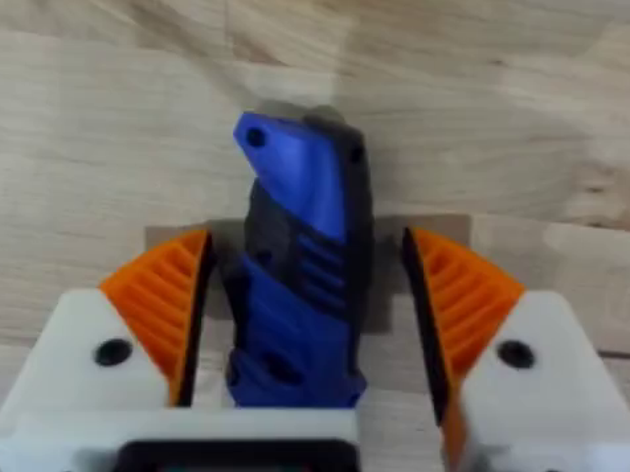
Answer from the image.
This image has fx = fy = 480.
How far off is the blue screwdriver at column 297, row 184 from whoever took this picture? 0.173 m
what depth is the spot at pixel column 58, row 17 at 0.174 m
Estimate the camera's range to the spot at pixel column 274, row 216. 0.168 m
